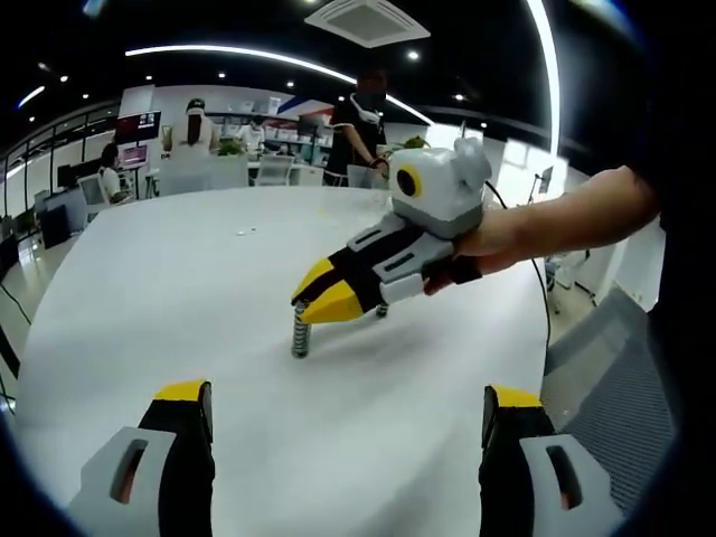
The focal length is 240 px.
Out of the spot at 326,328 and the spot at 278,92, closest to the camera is the spot at 326,328.
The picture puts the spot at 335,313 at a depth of 0.18 m.
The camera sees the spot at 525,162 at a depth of 3.55 m.
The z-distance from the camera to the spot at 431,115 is 4.56 m.
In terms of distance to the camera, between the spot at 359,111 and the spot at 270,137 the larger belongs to the spot at 270,137.
